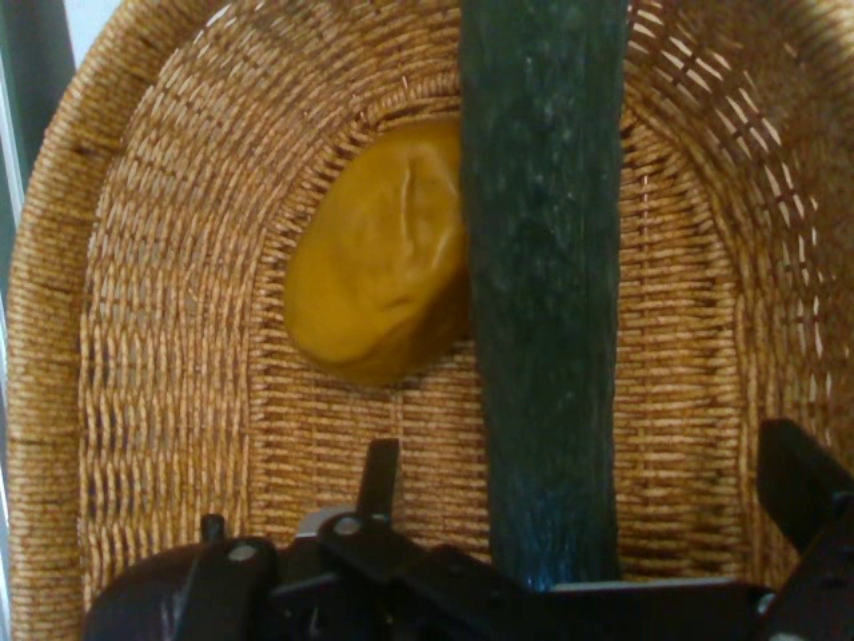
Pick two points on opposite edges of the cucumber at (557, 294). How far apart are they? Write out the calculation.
Actual size ≈ 3.6 cm
Edges: (472, 293), (619, 295)
Size in pixels = √((619 − 472)² + (295 − 293)²) = 147 px
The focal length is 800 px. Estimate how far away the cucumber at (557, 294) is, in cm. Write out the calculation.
Depth = focal length × actual size ÷ size in pixels = 800 × 3.6 ÷ 147 = 19.6 cm
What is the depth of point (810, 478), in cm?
14.6
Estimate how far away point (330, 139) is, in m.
0.289
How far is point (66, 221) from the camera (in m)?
0.263
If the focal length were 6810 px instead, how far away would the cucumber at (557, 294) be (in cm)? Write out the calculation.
Depth = focal length × actual size ÷ size in pixels = 6810 × 3.6 ÷ 147 = 166.8 cm
